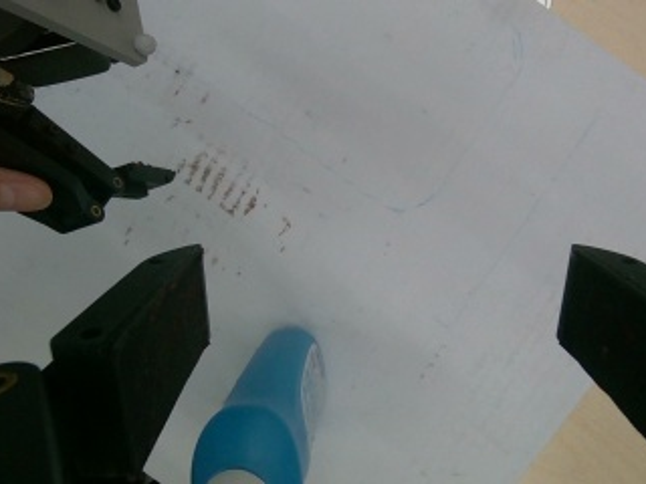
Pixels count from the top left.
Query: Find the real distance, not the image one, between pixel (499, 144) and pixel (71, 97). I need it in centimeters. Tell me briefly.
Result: Best guess: 35.3 centimeters.
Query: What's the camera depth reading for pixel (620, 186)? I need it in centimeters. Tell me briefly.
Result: That's 34.1 centimeters.
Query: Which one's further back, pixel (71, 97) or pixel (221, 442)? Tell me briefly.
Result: That would be pixel (71, 97).
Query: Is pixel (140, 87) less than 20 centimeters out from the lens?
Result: no
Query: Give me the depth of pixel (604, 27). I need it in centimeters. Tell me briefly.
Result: I'd estimate 33.9 centimeters.
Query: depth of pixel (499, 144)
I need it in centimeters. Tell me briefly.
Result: Maybe 34.6 centimeters.
